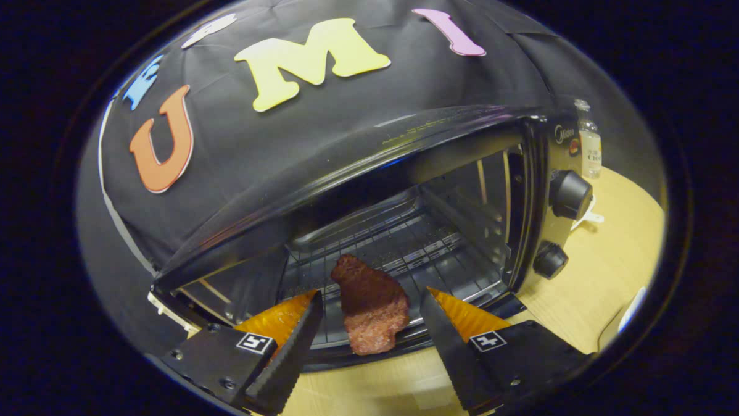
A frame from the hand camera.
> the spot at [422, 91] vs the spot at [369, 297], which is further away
the spot at [422, 91]
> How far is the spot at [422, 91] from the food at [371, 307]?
0.534 m
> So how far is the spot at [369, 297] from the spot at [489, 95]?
0.693 m
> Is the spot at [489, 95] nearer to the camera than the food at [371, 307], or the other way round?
the food at [371, 307]
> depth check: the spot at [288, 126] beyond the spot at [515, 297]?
yes
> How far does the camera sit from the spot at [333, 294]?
0.192 m
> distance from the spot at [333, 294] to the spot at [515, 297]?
0.184 m
